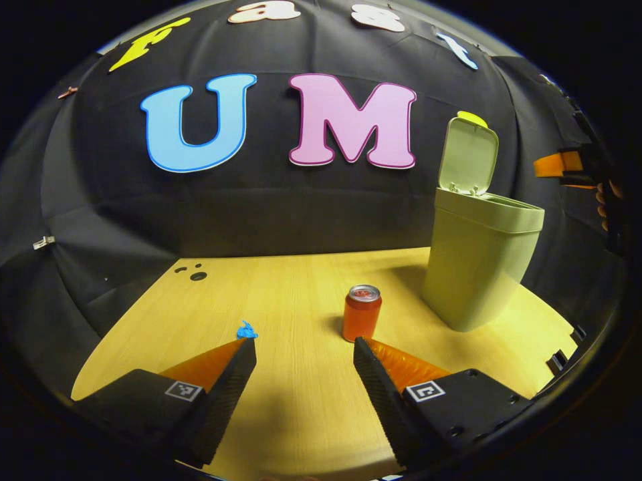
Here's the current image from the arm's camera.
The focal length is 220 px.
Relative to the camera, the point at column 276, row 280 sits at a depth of 55 cm.
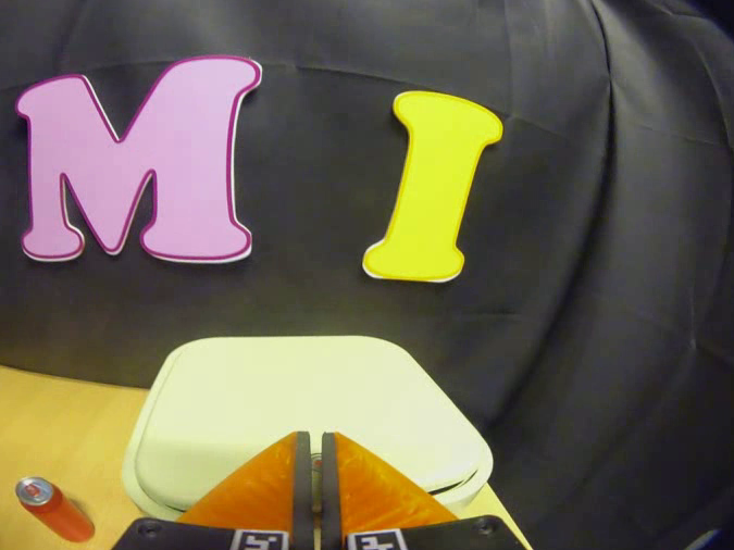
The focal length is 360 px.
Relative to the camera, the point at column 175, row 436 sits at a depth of 15 cm.
